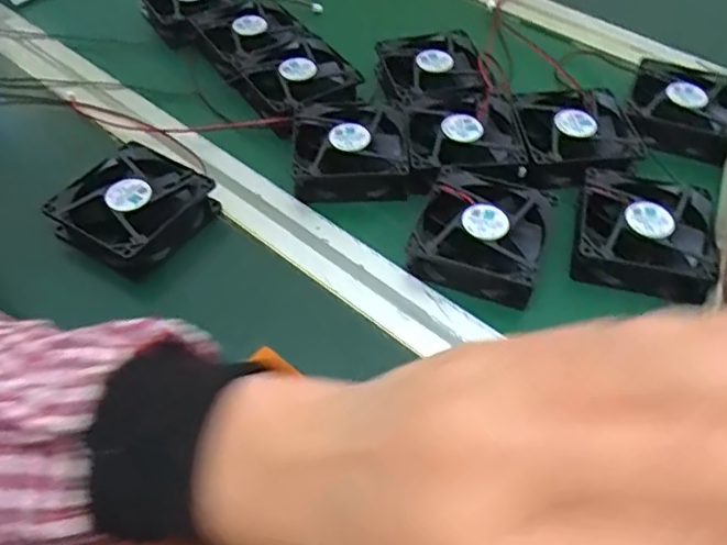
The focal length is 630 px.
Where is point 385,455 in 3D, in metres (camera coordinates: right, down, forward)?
(0.005, 0.043, 0.147)

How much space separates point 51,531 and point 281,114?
13.46 inches

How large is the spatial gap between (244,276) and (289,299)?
2.04 inches

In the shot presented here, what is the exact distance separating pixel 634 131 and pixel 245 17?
0.333 meters

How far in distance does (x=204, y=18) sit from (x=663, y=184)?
15.67 inches

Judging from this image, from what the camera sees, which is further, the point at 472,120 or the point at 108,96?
the point at 108,96

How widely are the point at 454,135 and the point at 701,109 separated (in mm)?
189

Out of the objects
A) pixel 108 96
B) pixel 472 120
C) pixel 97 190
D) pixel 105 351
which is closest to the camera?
pixel 105 351

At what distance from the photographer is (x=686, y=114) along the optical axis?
467mm

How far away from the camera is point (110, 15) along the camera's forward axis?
2.526 ft

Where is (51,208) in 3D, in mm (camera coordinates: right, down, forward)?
(-197, -41, 400)

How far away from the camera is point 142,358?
0.218 metres

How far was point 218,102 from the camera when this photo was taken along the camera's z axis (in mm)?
523

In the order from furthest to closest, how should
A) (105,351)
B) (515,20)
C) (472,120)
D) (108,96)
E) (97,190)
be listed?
(515,20) > (108,96) > (472,120) > (97,190) > (105,351)

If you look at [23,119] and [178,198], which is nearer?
[178,198]

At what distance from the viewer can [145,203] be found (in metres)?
0.407

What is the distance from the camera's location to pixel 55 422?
7.81 inches

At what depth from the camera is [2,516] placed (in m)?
0.203

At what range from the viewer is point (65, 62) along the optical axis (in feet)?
1.936

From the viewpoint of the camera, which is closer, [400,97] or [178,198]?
[178,198]

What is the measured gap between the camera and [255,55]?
0.522m

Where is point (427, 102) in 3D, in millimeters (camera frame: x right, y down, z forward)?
(48, -128, 477)

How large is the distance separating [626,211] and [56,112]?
44.2cm
